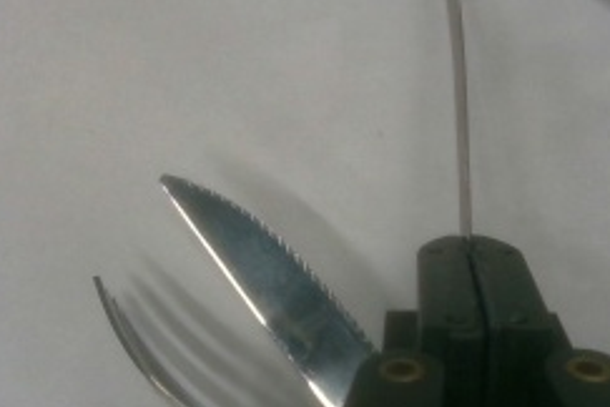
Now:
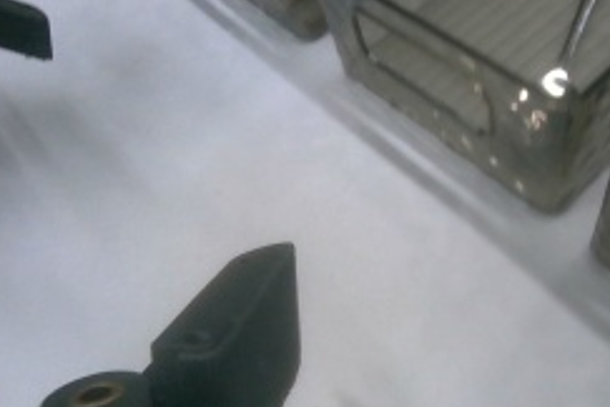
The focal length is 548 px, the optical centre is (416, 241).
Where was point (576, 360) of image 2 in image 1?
[598, 53]
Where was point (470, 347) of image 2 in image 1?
[424, 54]
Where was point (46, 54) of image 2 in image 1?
out of view
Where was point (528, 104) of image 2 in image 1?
out of view
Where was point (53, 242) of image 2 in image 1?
out of view
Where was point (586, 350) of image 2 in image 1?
out of view
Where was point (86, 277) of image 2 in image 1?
out of view
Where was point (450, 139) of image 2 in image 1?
out of view
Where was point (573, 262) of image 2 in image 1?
out of view
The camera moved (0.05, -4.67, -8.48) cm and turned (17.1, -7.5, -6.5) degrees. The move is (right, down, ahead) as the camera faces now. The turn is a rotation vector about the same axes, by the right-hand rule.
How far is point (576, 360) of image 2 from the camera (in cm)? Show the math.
In image 1: (598, 53)
Lens distortion: small
Without the rotation = (598, 53) rotated by (-17.1, 7.5, 6.5) degrees = (682, 244)
Disparity in y = 244 - 360 = -116 px
Pixels from centre = 244 - 241 = 3 px
Depth = (focal length * move down - pixels from centre * move ahead) / disparity = (548 * (-4.67) - 3 * (-8.48)) / (-116) = (-2559.16 - (-25.44)) / (-116) = -2533.72 / (-116) = 21.8 cm
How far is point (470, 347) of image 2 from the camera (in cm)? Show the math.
In image 1: (424, 54)
Lens distortion: small
Without the rotation = (424, 54) rotated by (-17.1, 7.5, 6.5) degrees = (506, 229)
Disparity in y = 229 - 347 = -118 px
Pixels from centre = 229 - 241 = -12 px
Depth = (focal length * move down - pixels from centre * move ahead) / disparity = (548 * (-4.67) - (-12) * (-8.48)) / (-118) = (-2559.16 - 101.76) / (-118) = -2660.92 / (-118) = 22.6 cm
